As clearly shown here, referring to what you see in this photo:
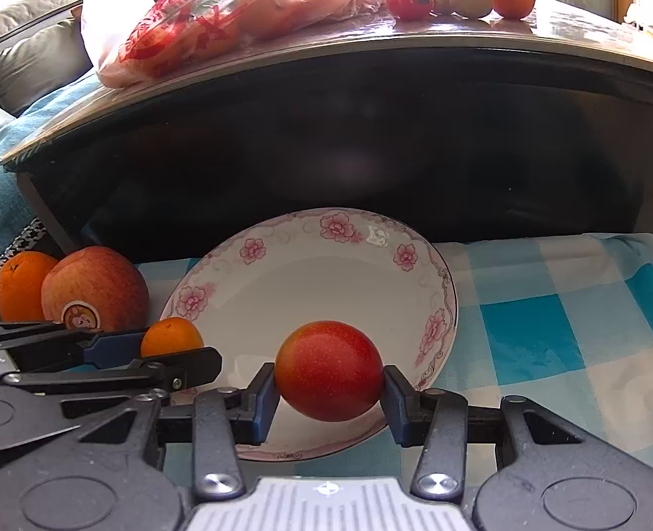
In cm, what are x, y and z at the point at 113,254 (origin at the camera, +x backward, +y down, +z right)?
(-24.1, -1.0, -15.4)

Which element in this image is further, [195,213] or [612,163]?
[195,213]

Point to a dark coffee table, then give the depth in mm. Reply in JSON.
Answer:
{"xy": [374, 138], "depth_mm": 218}

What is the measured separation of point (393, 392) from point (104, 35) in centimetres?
32.5

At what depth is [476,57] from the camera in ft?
0.520

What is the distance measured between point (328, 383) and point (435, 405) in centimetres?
4.0

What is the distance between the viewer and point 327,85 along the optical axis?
0.640ft

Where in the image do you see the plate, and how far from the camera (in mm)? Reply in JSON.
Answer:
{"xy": [303, 284], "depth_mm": 254}

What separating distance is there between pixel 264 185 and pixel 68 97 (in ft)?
1.464

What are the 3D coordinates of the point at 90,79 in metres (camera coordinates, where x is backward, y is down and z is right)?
(-0.485, -0.322, -0.399)

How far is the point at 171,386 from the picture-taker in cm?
14.5

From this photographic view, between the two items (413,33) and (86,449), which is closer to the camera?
(86,449)

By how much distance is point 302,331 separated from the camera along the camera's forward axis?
131 mm

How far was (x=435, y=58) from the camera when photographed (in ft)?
0.541

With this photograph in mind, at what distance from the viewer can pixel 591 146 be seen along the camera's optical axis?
0.183 metres

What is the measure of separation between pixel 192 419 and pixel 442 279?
157 millimetres

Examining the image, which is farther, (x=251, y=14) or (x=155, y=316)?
(x=155, y=316)

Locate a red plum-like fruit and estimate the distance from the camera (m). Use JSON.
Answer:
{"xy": [328, 377], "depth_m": 0.118}

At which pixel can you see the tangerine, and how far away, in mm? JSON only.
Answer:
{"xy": [172, 336], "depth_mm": 174}

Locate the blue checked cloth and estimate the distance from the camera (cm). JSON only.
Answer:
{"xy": [549, 339], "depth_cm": 18.8}

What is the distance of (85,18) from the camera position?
0.705 ft

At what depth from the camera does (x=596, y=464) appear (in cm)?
5.0
